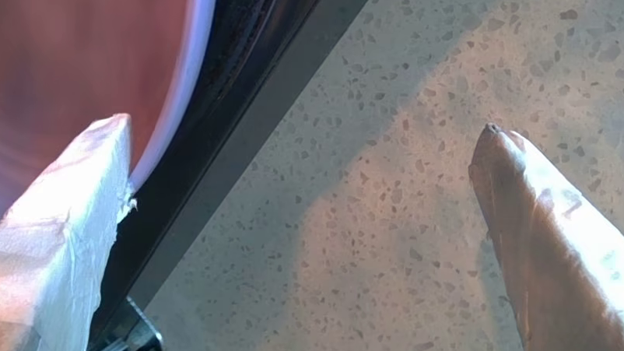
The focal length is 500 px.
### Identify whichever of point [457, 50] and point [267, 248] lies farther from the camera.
Point [267, 248] is the farther one.

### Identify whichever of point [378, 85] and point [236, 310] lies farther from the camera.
Point [236, 310] is the farther one.

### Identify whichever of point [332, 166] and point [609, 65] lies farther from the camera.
Point [332, 166] is the farther one.

